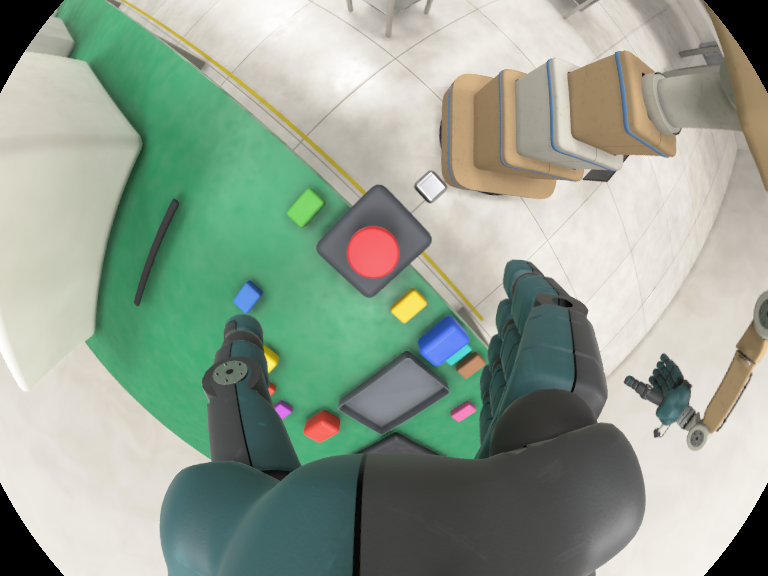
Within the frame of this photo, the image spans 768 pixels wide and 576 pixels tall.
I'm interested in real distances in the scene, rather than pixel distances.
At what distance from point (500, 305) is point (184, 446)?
2.816 metres

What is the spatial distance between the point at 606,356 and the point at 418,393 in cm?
207.3

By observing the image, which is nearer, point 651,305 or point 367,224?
point 367,224

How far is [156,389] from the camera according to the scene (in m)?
0.587

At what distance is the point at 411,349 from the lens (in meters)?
0.523

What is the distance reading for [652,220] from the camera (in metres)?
1.133

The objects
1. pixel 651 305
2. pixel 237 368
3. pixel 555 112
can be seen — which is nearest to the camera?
pixel 237 368

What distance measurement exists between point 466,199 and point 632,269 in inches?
57.73

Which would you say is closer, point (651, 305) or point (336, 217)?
point (336, 217)

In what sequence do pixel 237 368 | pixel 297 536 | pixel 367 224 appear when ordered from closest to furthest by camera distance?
1. pixel 297 536
2. pixel 237 368
3. pixel 367 224

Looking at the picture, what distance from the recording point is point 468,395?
584 millimetres

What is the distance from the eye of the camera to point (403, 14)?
0.750 m

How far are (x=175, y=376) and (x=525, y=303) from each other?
853 mm

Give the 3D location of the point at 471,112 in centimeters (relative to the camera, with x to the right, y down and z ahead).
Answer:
(33.8, -67.7, 80.3)

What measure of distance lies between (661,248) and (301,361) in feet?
8.421

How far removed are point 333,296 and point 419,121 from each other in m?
0.948

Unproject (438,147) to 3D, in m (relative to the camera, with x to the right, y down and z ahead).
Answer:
(0.245, -0.632, 1.033)

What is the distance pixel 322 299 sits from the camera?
476mm

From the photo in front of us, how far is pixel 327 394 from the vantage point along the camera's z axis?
56.8cm

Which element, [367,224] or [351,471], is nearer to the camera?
[351,471]

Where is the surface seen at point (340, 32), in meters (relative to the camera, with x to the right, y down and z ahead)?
(-0.206, -1.208, 0.789)

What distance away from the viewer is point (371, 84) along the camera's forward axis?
912 mm

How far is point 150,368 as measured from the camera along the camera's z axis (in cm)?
55.2
